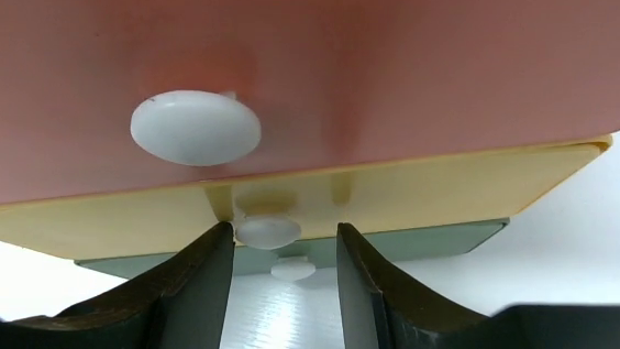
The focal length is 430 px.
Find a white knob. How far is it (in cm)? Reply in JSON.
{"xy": [186, 127], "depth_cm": 7.7}
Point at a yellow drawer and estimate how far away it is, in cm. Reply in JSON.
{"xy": [482, 186], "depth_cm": 12.7}
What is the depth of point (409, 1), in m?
0.060
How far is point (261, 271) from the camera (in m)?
0.215
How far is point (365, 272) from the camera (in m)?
0.098
